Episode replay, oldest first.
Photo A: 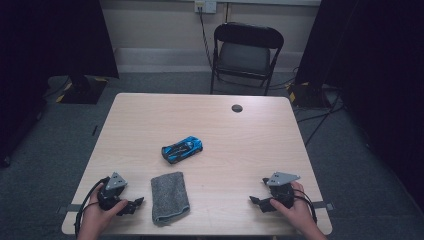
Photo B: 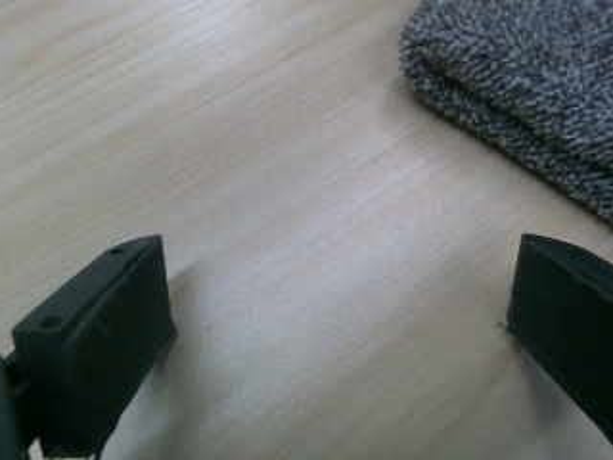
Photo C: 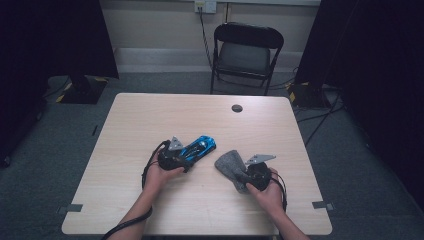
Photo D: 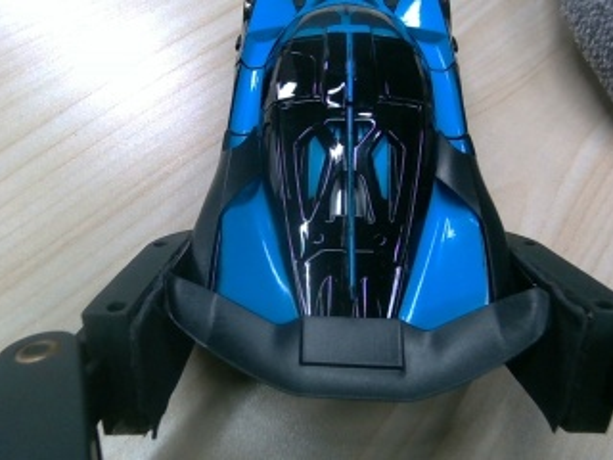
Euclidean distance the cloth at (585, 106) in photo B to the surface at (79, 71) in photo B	148 mm
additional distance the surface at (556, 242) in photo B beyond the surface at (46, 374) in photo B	28 mm
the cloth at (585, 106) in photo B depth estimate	107 mm
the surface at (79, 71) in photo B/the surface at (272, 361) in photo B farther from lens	the surface at (79, 71) in photo B
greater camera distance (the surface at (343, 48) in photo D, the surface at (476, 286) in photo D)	the surface at (343, 48) in photo D
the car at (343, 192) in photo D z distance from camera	77 mm
